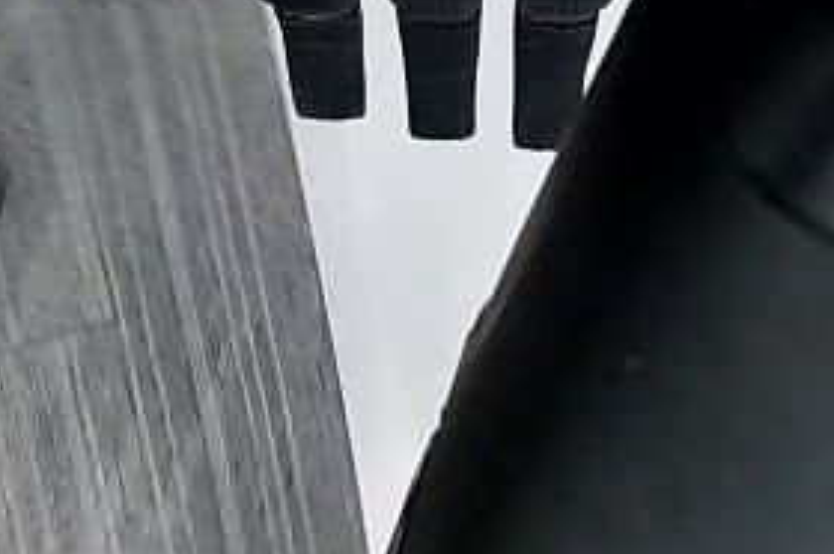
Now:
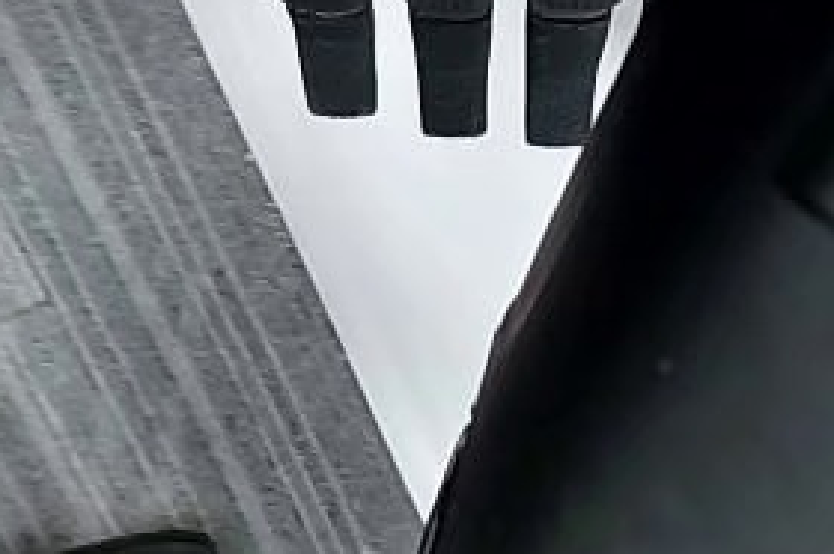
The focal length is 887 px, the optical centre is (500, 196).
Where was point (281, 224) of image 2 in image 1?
[320, 295]
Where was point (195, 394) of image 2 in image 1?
[214, 434]
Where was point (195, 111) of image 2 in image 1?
[273, 183]
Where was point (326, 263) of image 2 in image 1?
[363, 334]
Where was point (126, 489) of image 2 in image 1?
[135, 513]
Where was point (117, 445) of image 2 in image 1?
[138, 467]
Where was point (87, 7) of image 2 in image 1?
[209, 77]
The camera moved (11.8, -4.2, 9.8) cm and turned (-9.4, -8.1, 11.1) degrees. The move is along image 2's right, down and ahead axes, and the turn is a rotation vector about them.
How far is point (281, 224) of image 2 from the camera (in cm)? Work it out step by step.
Same point in image 1: (320, 295)
Lens distortion: small
Without the rotation = (320, 295) rotated by (9.4, 8.1, -11.1) degrees = (456, 169)
Disparity in x = 456 − 281 = 175 px
Pixels from centre = 456 − 500 = -44 px
Depth = (focal length × move right − pixels from centre × move ahead) ÷ disparity = (887 × 11.8 − (-44) × 9.8) ÷ 175 = (10466.6 − (-431.2)) ÷ 175 = 10897.8 ÷ 175 = 62.3 cm
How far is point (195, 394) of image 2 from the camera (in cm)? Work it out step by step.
Same point in image 1: (214, 434)
Lens distortion: small
Without the rotation = (214, 434) rotated by (9.4, 8.1, -11.1) degrees = (387, 314)
Disparity in x = 387 − 195 = 192 px
Pixels from centre = 387 − 500 = -113 px
Depth = (focal length × move right − pixels from centre × move ahead) ÷ disparity = (887 × 11.8 − (-113) × 9.8) ÷ 192 = (10466.6 − (-1107.4)) ÷ 192 = 11574 ÷ 192 = 60.3 cm
